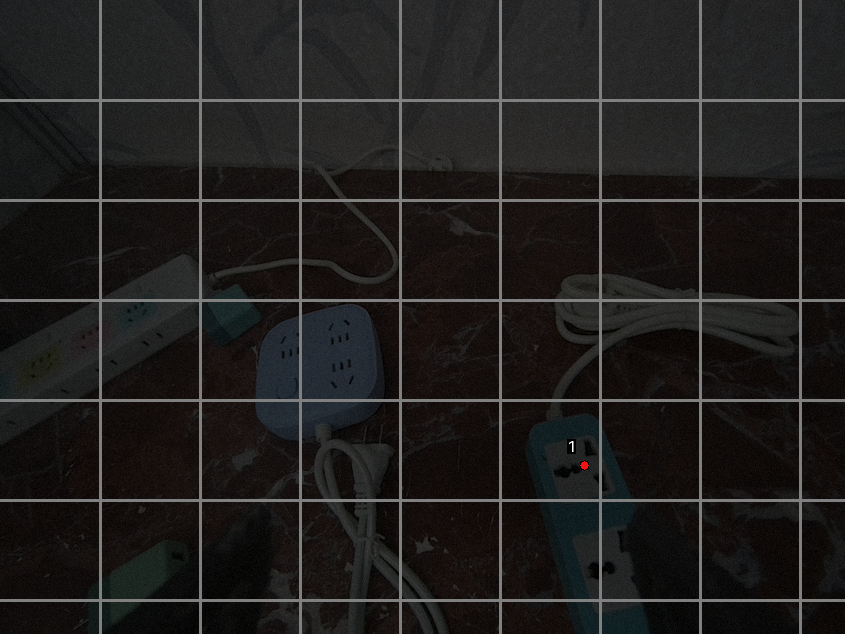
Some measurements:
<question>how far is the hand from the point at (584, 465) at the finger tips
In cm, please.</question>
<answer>16.0</answer>
